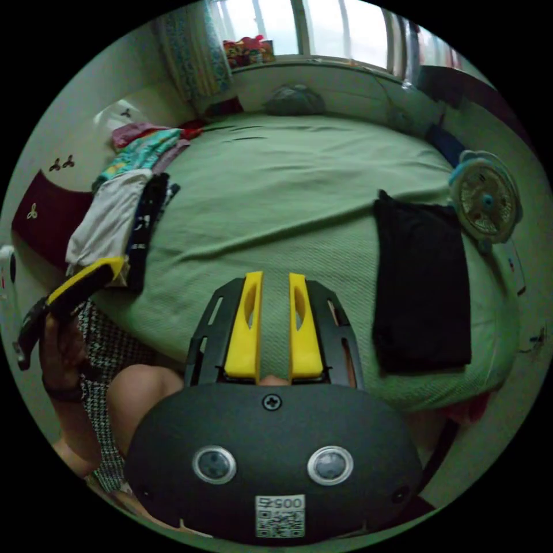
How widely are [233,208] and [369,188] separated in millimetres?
408

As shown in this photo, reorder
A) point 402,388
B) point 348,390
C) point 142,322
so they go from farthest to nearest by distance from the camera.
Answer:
point 142,322 > point 402,388 > point 348,390

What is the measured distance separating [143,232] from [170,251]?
0.371 feet

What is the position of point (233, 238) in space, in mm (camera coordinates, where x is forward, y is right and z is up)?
(369, -107, 102)

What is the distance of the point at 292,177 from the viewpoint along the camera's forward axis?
0.443 m

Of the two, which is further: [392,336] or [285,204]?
[285,204]

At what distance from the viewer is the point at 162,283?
36.2 centimetres

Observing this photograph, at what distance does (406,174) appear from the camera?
43.3cm

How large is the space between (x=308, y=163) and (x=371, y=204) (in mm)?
279

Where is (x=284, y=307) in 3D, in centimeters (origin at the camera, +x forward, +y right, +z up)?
(29.7, 1.3, -4.9)

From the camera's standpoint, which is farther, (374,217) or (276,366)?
(374,217)

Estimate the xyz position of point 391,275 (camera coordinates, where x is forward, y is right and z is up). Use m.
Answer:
(0.281, 0.232, 0.012)

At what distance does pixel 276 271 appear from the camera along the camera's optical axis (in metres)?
0.328

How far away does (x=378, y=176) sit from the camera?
421 mm

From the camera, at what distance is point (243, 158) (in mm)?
531

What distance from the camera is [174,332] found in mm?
314

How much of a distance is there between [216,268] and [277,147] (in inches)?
23.54

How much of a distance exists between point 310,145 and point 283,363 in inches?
31.62

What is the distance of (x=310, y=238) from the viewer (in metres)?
0.353

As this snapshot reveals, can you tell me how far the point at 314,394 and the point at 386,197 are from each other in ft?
1.521

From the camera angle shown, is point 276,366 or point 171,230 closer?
point 276,366

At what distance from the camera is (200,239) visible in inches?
15.10

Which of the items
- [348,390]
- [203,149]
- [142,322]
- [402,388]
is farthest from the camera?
[203,149]
